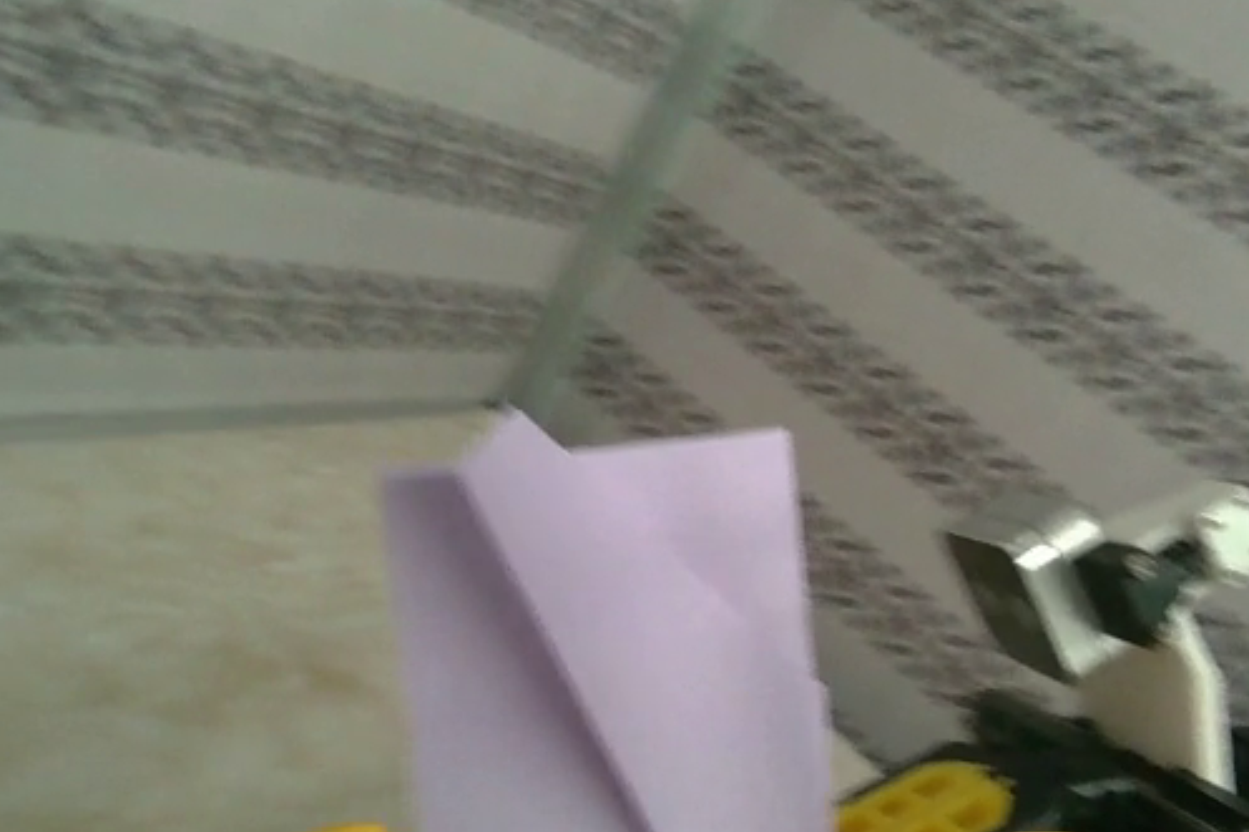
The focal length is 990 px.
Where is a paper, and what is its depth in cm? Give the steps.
Position in the image: (621, 750)
Edges: (418, 789), (828, 749)
Apparent size = sqrt((828 - 418)^2 + (789 - 749)^2) = 412 px
Real size ≈ 9.7 cm
Distance from the camera = focal length * real size / apparent size = 990 * 9.7 / 412 = 23.3 cm
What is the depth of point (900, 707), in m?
0.814
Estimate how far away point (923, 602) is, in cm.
79.4
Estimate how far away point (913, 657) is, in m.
0.804
